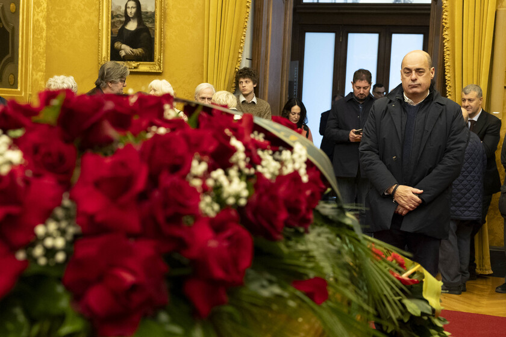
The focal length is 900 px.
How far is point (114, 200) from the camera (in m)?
2.029
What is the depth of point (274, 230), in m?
2.117
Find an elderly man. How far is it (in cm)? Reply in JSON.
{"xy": [412, 162], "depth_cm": 458.3}
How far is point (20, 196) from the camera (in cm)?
202.2
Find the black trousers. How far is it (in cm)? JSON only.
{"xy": [412, 244], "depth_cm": 460.7}
